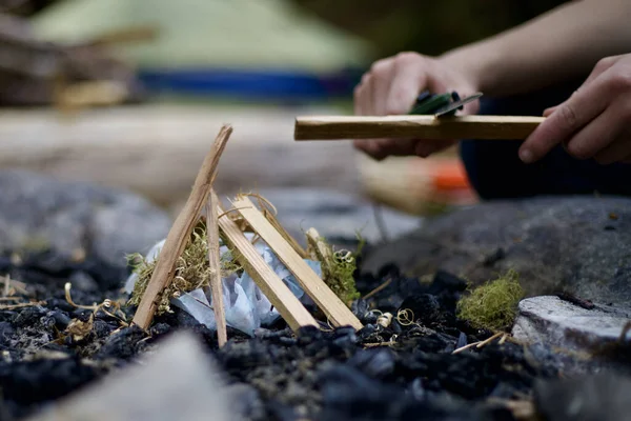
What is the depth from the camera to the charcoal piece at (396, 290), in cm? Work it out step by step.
Opposite edges: (356, 301), (419, 280)
True size across the view ≈ 4.9 cm
Apparent size = √((419 - 356)² + (301 - 280)²) = 66 px
Focal length ≈ 1230 px
Depth = focal length × true size / apparent size = 1230 × 4.9 / 66 = 91.3 cm
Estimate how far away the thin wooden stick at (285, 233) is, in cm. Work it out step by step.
Opposite edges: (263, 211), (306, 257)
True size across the view ≈ 4.3 cm
Apparent size = √((306 - 263)² + (257 - 211)²) = 63 px
Depth = focal length × true size / apparent size = 1230 × 4.3 / 63 = 84.0 cm
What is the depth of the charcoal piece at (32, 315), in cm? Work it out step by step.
Opposite edges: (11, 318), (48, 310)
True size across the view ≈ 2.5 cm
Apparent size = √((48 - 11)² + (318 - 310)²) = 38 px
Depth = focal length × true size / apparent size = 1230 × 2.5 / 38 = 80.9 cm
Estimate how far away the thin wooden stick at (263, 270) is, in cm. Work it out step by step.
Opposite edges: (210, 191), (318, 327)
True size across the view ≈ 11.1 cm
Apparent size = √((318 - 210)² + (327 - 191)²) = 174 px
Depth = focal length × true size / apparent size = 1230 × 11.1 / 174 = 78.5 cm
